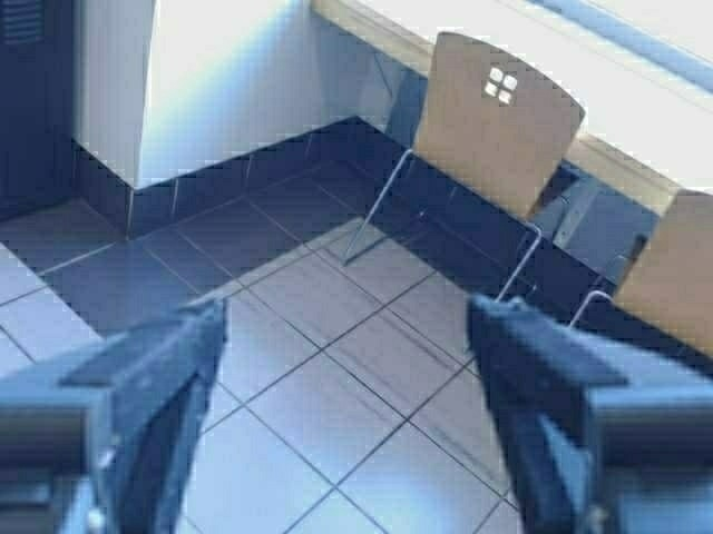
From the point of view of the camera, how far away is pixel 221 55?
1761 millimetres

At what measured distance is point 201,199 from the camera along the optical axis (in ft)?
6.69

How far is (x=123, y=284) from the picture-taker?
180.1 centimetres

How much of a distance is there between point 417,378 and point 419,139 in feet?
1.95

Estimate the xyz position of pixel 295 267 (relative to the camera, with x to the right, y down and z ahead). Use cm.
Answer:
(-16.7, -5.8, 202.0)

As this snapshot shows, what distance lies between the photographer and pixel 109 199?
188.9 cm

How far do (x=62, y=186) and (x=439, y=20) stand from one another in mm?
1050

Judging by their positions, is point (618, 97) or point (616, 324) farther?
point (616, 324)

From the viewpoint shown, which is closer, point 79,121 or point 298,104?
point 79,121

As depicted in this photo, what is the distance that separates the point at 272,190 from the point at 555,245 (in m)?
0.86

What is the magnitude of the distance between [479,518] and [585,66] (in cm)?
114.8

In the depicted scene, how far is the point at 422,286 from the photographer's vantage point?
2.11 m

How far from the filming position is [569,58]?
6.223 ft

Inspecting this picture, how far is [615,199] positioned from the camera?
6.594 ft

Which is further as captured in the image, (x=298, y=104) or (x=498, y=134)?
(x=298, y=104)

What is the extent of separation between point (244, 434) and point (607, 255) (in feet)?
3.77

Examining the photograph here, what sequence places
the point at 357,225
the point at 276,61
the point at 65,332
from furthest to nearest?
the point at 357,225 > the point at 276,61 > the point at 65,332

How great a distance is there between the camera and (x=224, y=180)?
2.07m

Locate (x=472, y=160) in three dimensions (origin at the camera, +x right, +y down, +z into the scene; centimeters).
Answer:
(27.4, -30.5, 175.8)

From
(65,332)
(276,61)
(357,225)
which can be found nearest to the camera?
(65,332)

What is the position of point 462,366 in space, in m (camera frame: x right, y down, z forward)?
(0.273, 0.202, 1.920)

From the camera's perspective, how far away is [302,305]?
75.67 inches

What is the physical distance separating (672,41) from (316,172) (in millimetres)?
1099
